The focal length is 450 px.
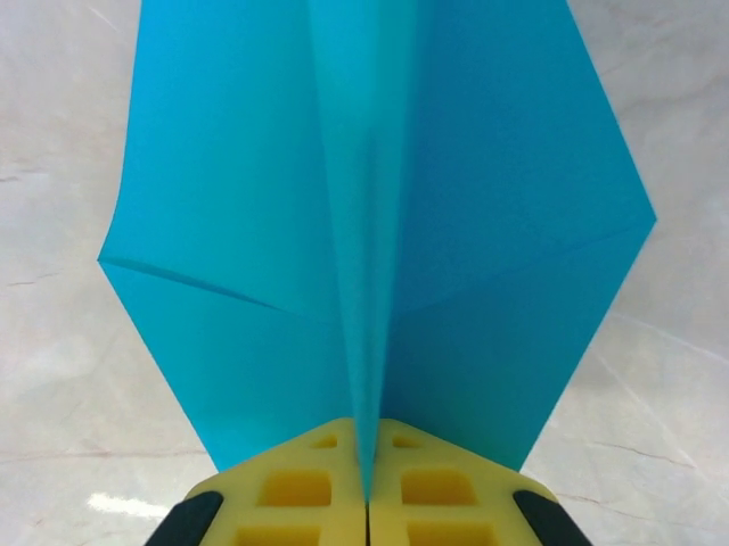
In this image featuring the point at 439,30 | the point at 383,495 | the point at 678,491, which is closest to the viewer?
the point at 383,495

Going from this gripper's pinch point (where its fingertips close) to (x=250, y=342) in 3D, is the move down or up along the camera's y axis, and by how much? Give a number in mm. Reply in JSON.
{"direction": "up", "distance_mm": 18}

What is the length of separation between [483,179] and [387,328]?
0.129 feet

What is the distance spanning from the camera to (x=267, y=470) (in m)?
0.069

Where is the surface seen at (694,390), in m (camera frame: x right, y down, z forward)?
(0.078, 0.027, 0.103)

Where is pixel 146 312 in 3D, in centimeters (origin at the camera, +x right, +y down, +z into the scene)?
(-5.5, 1.0, 11.5)

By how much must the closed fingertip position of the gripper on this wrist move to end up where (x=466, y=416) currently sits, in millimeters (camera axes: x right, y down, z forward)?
(24, -1, 13)

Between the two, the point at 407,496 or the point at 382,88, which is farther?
the point at 382,88

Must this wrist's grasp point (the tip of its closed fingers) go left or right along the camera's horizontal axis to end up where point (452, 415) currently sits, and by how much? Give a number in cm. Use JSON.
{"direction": "right", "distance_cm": 2.1}

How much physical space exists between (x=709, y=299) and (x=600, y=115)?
0.047m

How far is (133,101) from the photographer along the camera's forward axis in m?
0.101

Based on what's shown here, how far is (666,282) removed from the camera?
0.097 metres

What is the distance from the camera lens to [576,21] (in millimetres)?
87

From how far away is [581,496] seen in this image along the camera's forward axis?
0.372 ft

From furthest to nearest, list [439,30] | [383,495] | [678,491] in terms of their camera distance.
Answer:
[678,491] > [439,30] > [383,495]

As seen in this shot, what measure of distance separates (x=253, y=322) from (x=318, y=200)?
3.4cm

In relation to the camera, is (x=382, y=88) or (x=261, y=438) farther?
(x=261, y=438)

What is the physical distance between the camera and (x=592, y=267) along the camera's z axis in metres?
0.097

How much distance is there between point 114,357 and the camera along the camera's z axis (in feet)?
0.397

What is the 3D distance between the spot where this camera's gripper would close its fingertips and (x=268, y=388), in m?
0.032

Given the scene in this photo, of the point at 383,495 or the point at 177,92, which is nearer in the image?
the point at 383,495

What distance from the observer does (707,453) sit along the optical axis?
4.18 inches

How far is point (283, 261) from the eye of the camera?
0.104 metres

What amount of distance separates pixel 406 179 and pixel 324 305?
1.36 inches

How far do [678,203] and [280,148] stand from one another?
0.085 meters

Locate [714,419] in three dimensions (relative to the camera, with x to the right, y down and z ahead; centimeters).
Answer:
(8.3, 3.4, 10.4)

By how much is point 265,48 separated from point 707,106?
0.090 metres
